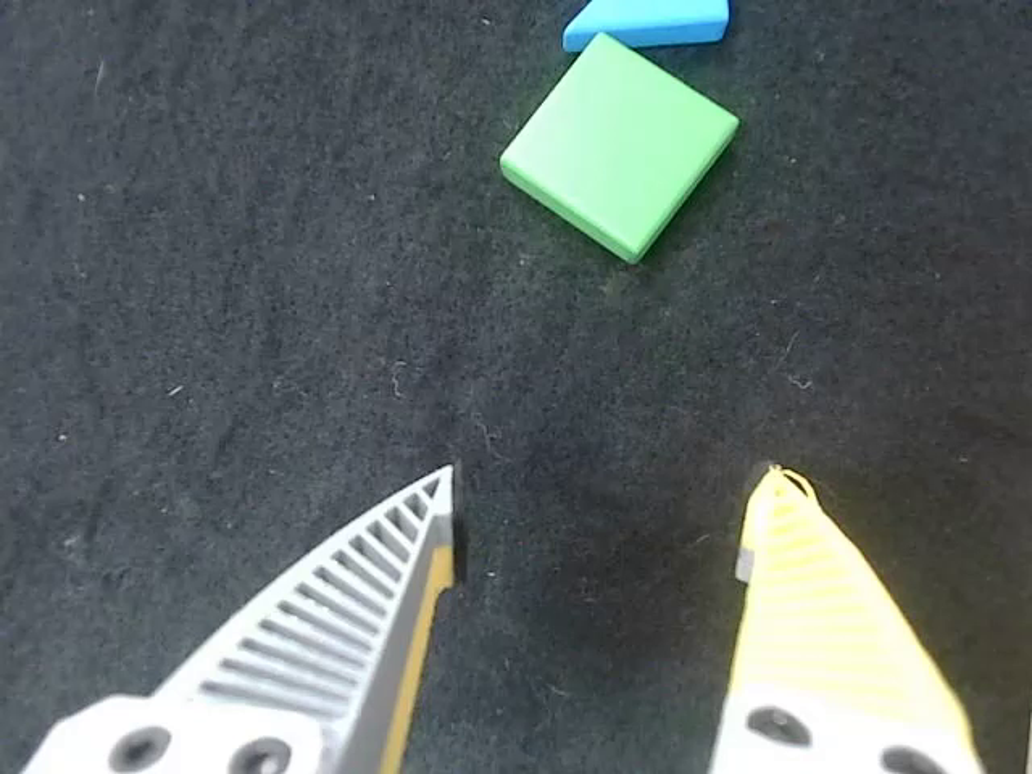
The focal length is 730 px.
the green square span across (cm) = 3.6
